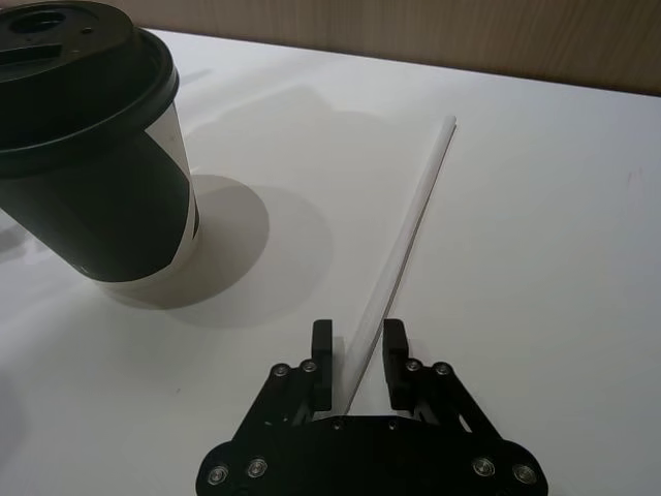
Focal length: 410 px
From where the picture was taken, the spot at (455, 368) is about 176 mm away.
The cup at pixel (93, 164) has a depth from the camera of 132 mm.
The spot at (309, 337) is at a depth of 186 mm.
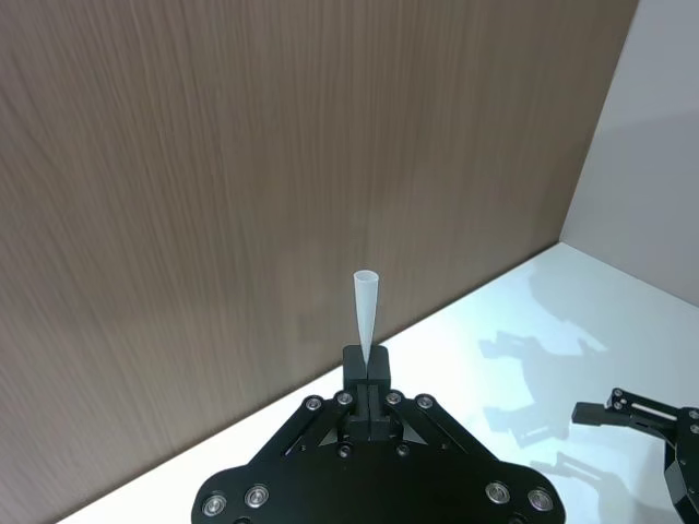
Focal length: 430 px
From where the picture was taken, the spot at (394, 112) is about 381 mm away.
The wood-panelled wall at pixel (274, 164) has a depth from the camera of 334 mm.
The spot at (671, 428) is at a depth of 278 mm.
